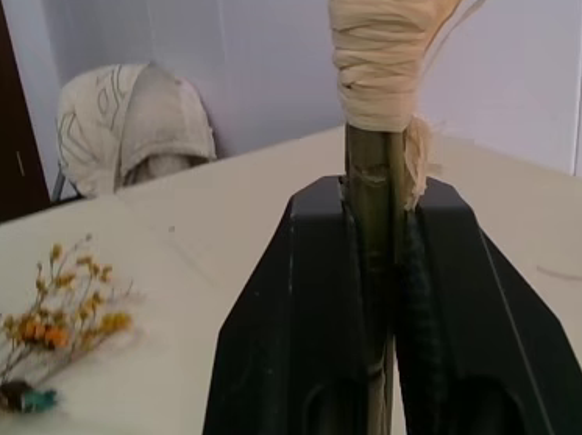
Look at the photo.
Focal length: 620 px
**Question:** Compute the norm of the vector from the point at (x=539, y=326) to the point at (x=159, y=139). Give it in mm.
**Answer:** 1043 millimeters.

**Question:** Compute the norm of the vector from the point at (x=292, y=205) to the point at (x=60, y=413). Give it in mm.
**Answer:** 348 millimeters.

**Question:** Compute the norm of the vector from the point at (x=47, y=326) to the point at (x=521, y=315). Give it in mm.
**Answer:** 419 millimeters.

